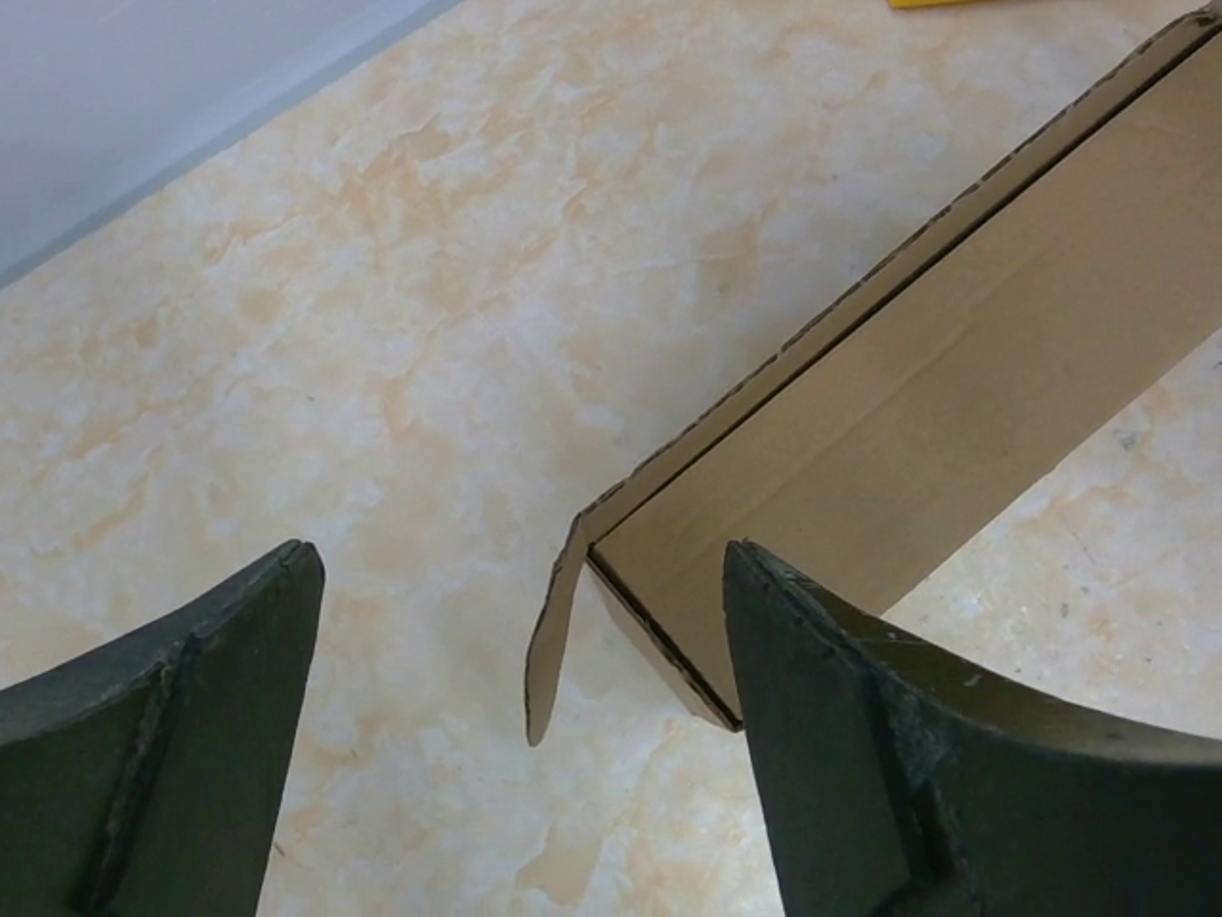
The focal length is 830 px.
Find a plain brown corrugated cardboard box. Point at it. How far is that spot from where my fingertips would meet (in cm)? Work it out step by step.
Where the fingertips would meet: pixel (519, 566), depth ≈ 14.9 cm
Plain brown corrugated cardboard box: pixel (1043, 300), depth ≈ 21.8 cm
Forward = object depth - fingertip depth = 21.8 - 14.9 = 6.9 cm
Right of the fingertips ≈ 14.0 cm
Down from the fingertips ≈ -6.1 cm
Straight-line distance = √(forward² + right² + down²) = √(6.9² + 14.0² + (-6.1)²) = 16.8 cm
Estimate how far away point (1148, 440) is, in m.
0.376
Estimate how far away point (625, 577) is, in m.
0.217
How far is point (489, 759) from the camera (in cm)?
38.5
